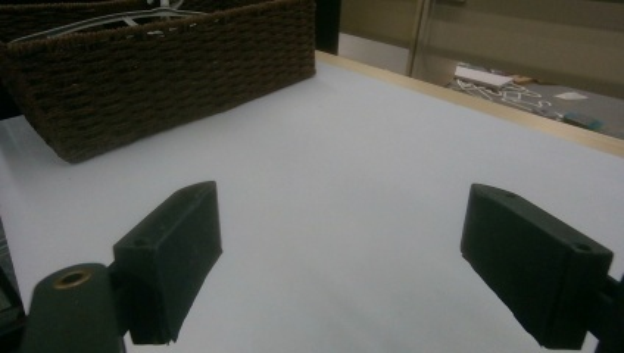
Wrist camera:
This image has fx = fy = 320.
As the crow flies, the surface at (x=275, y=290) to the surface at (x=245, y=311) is 1.0 inches.
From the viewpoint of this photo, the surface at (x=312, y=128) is 15.8 inches away.
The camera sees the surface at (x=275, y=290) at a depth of 8.8 inches.
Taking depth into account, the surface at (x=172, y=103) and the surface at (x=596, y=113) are 91.1 inches apart.
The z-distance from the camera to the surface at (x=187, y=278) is 3.1 inches.
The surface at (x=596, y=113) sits 71.6 inches from the camera.
